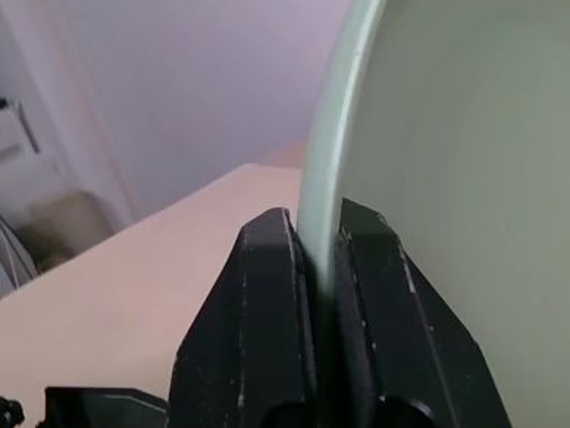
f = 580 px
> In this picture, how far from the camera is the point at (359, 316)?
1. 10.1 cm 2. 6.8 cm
2. 6.8 cm
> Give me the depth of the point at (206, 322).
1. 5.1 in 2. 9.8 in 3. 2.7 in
3. 2.7 in
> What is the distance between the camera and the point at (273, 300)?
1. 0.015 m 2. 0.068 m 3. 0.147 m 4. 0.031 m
2. 0.068 m
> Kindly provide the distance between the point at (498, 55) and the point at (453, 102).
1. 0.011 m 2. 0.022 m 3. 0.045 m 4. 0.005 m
2. 0.022 m
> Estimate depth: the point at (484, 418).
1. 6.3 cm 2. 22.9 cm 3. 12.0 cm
1. 6.3 cm
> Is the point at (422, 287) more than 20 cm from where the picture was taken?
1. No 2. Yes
1. No
